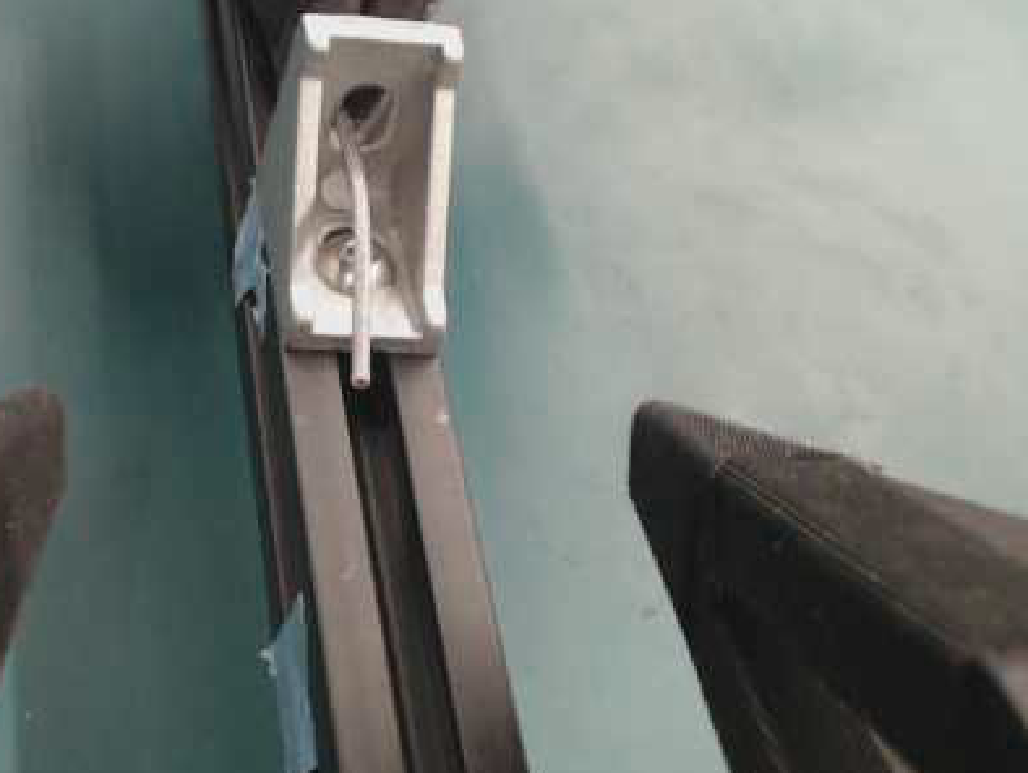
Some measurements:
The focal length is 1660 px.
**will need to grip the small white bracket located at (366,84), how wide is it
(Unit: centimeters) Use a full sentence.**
Measured across, the small white bracket located at (366,84) comes to 2.2 cm.

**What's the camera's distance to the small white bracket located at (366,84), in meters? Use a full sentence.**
The small white bracket located at (366,84) lies at roughly 0.193 m from the camera.

